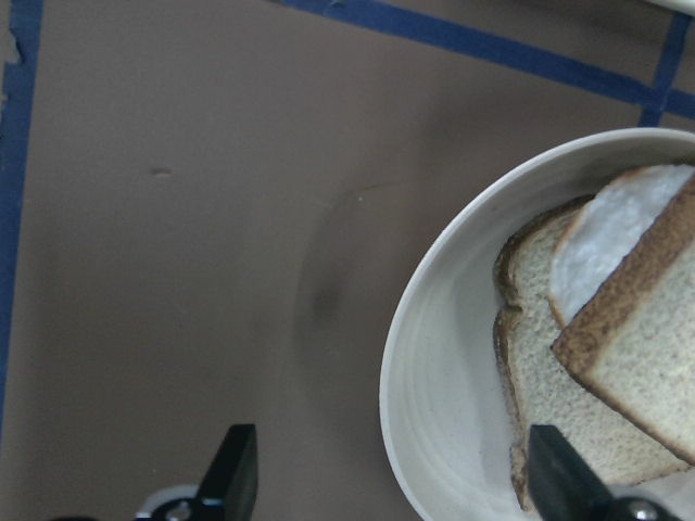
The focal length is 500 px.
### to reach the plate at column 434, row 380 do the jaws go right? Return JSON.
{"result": true}

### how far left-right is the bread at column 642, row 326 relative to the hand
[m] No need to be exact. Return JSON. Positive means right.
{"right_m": 0.09}

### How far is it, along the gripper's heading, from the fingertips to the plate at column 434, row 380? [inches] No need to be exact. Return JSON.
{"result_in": 2}

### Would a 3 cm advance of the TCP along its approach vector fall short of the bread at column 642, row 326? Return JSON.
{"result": false}

